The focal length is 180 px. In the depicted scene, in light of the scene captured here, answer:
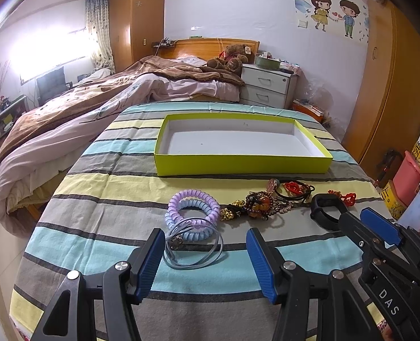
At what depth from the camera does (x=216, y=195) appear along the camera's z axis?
0.693ft

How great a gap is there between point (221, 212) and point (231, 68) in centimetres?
139.4

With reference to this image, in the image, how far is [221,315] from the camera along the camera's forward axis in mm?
105

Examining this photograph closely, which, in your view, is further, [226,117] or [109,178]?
[226,117]

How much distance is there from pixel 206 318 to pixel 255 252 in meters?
0.076

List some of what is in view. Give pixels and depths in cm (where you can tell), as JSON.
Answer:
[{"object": "grey thin bangle", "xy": [193, 247]}, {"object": "black wristband", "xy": [327, 215], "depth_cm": 17.1}, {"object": "yellow-green tray", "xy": [243, 165], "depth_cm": 23.1}, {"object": "bed", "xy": [95, 107]}]

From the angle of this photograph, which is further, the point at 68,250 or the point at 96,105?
the point at 96,105

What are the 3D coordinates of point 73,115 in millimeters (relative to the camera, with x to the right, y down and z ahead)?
(-616, -270, 586)

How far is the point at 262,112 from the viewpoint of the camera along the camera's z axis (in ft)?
1.460

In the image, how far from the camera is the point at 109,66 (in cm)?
205.5

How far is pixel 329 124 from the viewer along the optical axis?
54.74 inches

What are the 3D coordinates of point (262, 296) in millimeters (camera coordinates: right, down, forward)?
(46, 107, 117)

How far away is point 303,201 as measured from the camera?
0.208 m

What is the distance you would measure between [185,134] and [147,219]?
190 mm

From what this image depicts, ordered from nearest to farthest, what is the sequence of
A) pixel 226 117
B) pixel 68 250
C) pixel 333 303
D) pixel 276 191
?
pixel 333 303 → pixel 68 250 → pixel 276 191 → pixel 226 117

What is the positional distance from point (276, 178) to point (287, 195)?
33 millimetres

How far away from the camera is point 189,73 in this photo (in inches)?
42.95

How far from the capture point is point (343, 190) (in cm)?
22.8
